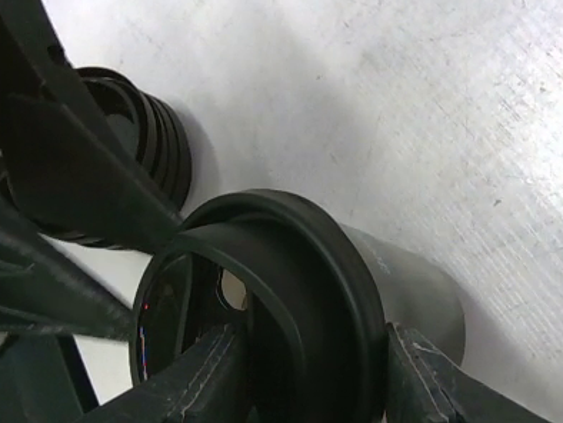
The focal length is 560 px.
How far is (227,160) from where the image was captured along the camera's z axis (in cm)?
30.2

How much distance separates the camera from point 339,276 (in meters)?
0.132

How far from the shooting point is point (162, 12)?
1.142 feet

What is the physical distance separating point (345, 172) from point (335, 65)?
0.167 ft

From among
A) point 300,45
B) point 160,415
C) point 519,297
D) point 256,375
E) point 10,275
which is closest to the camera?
point 160,415

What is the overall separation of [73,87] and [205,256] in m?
0.092

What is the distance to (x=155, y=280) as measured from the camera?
0.162 meters

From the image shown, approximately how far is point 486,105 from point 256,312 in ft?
0.434

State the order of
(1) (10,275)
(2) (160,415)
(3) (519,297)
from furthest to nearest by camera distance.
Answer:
(3) (519,297) > (1) (10,275) > (2) (160,415)

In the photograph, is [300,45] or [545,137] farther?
[300,45]

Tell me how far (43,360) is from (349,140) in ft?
0.909

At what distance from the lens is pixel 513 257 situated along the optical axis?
0.203 metres

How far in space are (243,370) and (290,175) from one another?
0.150m

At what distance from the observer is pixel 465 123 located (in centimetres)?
22.1

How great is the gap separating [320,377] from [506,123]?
0.134 m

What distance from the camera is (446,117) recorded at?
226 mm

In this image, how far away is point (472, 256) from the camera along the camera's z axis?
0.699 ft

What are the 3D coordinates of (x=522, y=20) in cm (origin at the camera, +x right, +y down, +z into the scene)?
(9.1, -7.2, 21.1)

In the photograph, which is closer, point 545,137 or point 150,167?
point 545,137

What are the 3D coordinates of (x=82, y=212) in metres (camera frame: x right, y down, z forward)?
(-0.073, 0.001, 0.211)

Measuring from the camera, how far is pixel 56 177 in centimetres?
20.6

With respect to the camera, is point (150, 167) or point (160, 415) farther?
point (150, 167)

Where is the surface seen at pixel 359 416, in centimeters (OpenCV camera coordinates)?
(1.9, 4.9, 13.2)
